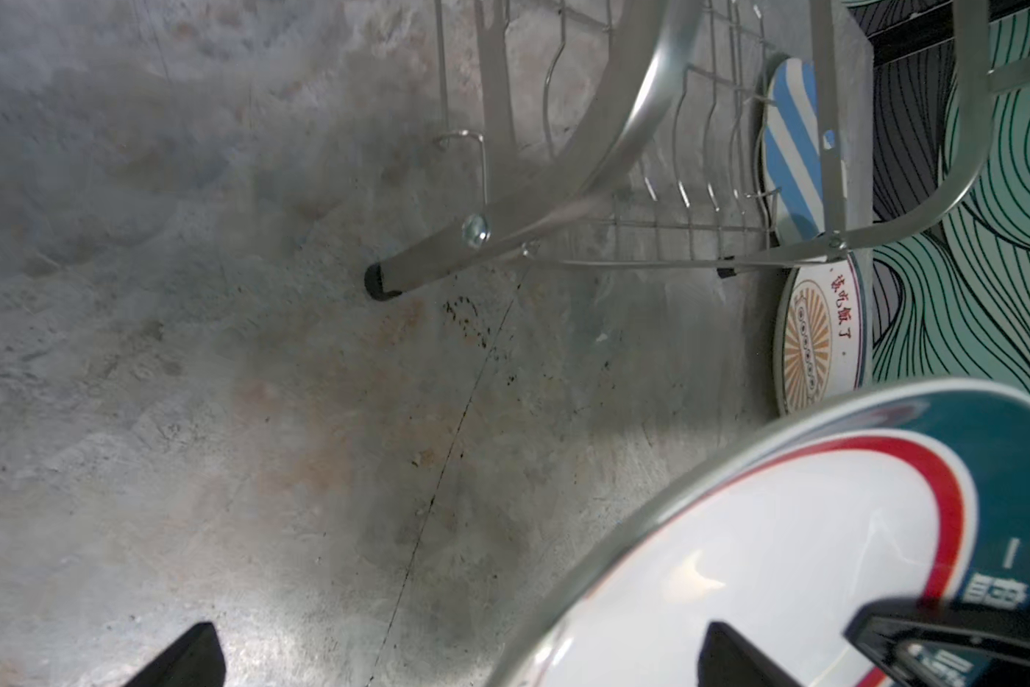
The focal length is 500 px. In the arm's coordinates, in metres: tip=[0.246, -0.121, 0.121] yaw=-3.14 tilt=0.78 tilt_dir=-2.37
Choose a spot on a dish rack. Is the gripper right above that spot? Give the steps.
Dish rack: at (624, 55)
Spot straight below the gripper: (276, 513)
Gap right in the picture ≈ 0.029 m
Gap up in the picture ≈ 0.110 m
Picture right, in the arm's axes = (cos(yaw), sin(yaw)) = (cos(-3.14), sin(-3.14)) = (-1.000, -0.002)
Picture up, in the arm's axes = (-sin(yaw), cos(yaw)) = (0.002, -1.000)
Move = gap right · picture right + gap up · picture up = 0.029 · (-1.000, -0.002) + 0.110 · (0.002, -1.000) = (-0.029, -0.110) m
New position = tip + move = (0.246, -0.121) + (-0.029, -0.110) = (0.217, -0.231) m
Length of the move = √((-0.029)² + (-0.110)²) = 0.114 m
Lined up (within 0.02 m)? 0.114 ≥ 0.02, so no
